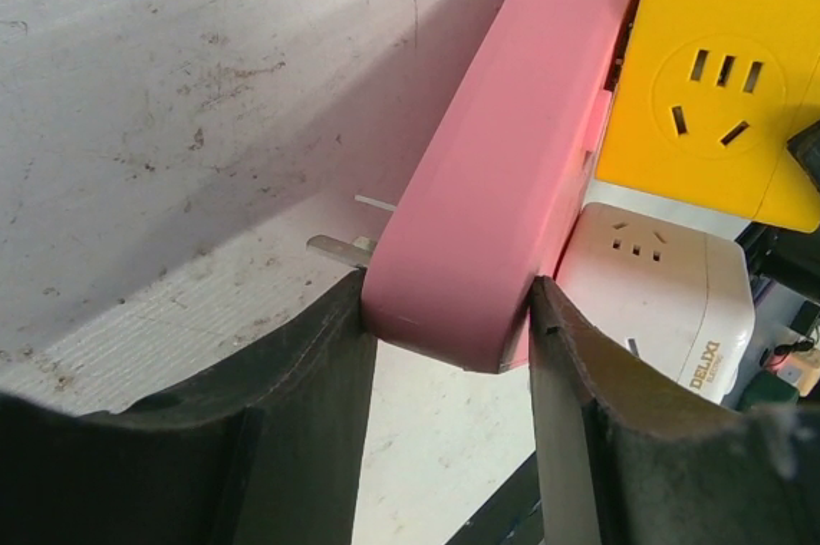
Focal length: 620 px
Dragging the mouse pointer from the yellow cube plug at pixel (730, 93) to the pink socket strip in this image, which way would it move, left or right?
left

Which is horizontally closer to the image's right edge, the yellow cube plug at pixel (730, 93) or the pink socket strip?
the yellow cube plug

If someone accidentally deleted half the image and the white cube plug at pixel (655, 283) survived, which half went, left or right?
left

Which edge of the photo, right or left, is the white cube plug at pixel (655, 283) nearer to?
right

